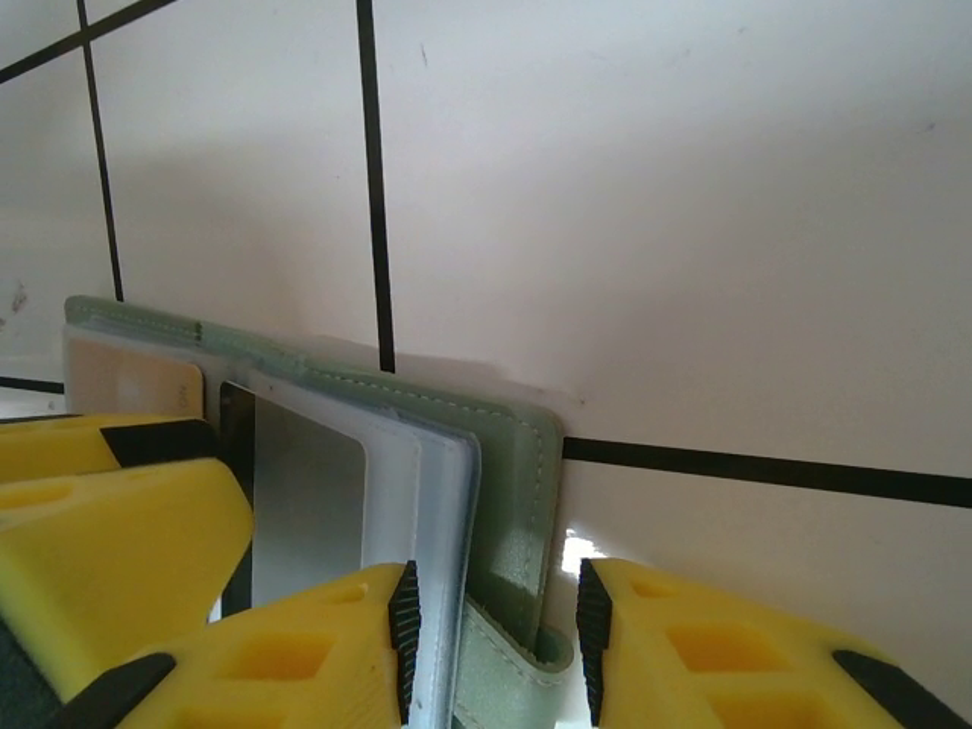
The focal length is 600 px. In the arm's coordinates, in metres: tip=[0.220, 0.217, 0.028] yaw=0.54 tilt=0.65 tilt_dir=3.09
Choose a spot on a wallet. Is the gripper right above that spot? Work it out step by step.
Wallet: at (514, 661)
Going straight down, the gripper lands at: (543, 556)
Error right in the picture: about -0.005 m
Error up in the picture: about -0.019 m
Picture right, in the arm's axes = (cos(yaw), sin(yaw)) = (cos(0.54), sin(0.54)) = (0.858, 0.514)
Picture up, in the arm's axes = (-sin(yaw), cos(yaw)) = (-0.514, 0.858)
Move = error right * picture right + error up * picture up = -0.005 * (0.858, 0.514) + (-0.019) * (-0.514, 0.858) = (0.005, -0.019) m
New position = tip + move = (0.220, 0.217) + (0.005, -0.019) = (0.225, 0.198) m
Length of the move = sqrt(0.005^2 + (-0.019)^2) = 0.01965 m
Lined up (within 0.02 m)? 0.01965 < 0.02, so yes
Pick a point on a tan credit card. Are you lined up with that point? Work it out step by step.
Tan credit card: at (110, 378)
Going straight down, the gripper lands at: (543, 556)
Error right in the picture: about -0.123 m
Error up in the picture: about 0.026 m
Picture right, in the arm's axes = (cos(yaw), sin(yaw)) = (cos(0.54), sin(0.54)) = (0.858, 0.514)
Picture up, in the arm's axes = (-sin(yaw), cos(yaw)) = (-0.514, 0.858)
Move = error right * picture right + error up * picture up = -0.123 * (0.858, 0.514) + 0.026 * (-0.514, 0.858) = (-0.119, -0.041) m
New position = tip + move = (0.220, 0.217) + (-0.119, -0.041) = (0.101, 0.176) m
Length of the move = sqrt((-0.119)^2 + (-0.041)^2) = 0.126 m
Lined up (within 0.02 m)? 0.126 >= 0.02, so no
